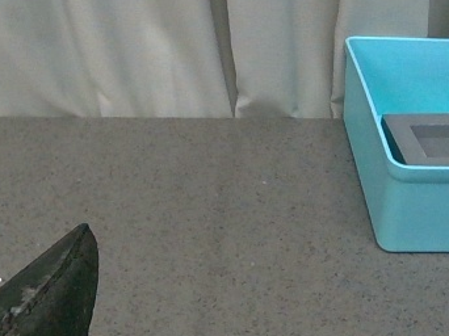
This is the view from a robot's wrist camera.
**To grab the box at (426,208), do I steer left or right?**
I'm going with right.

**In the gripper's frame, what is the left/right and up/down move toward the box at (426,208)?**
Go 12.3cm right and 19.0cm down.

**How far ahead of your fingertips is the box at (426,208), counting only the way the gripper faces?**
Looks like 25.8cm.

